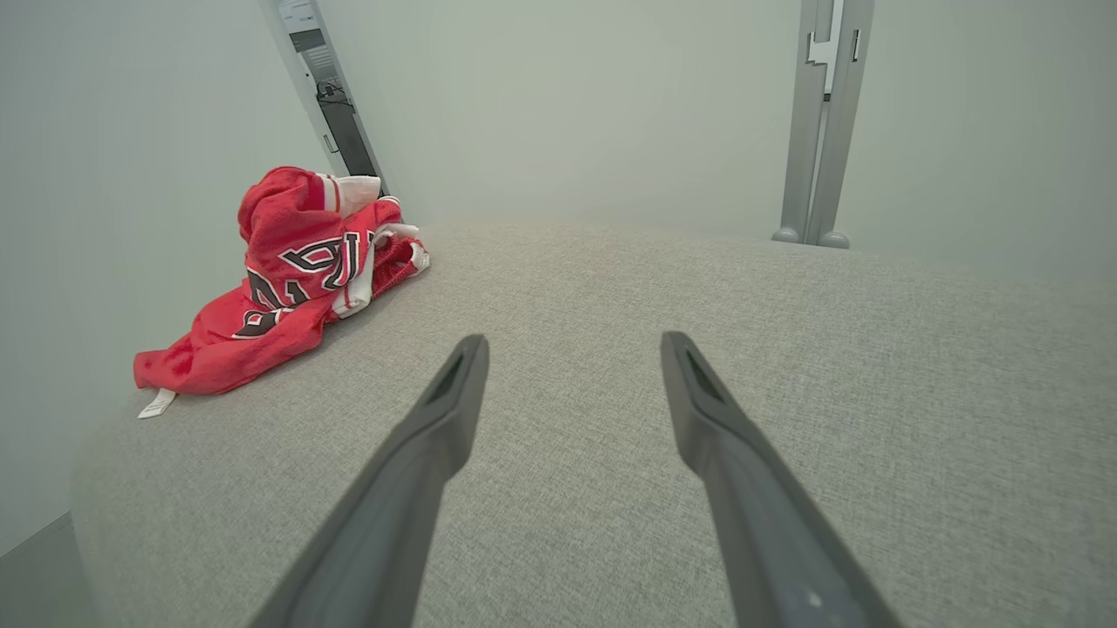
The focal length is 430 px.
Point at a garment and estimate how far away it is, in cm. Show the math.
Position in the image: (288, 278)
Opposite edges: (132, 371), (382, 196)
Size in the image = √((382 − 132)² + (371 − 196)²) = 305 px
Real size ≈ 26.1 cm
Depth = focal length × real size / size in the image = 430 × 26.1 / 305 = 36.8 cm
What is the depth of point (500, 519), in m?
0.198
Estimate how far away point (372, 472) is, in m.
0.069
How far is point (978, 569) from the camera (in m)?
0.142
